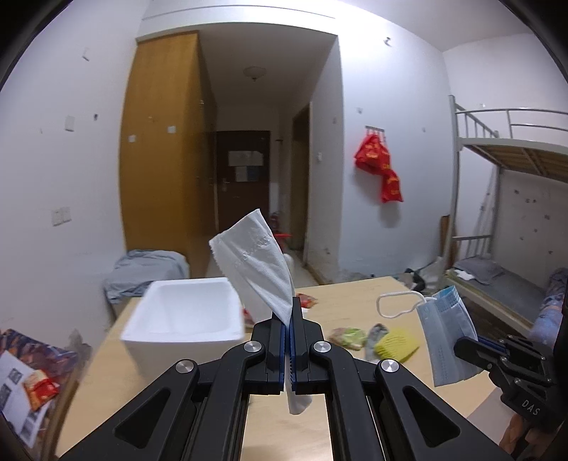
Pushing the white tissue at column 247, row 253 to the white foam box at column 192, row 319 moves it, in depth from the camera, farther
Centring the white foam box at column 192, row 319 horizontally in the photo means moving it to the right.
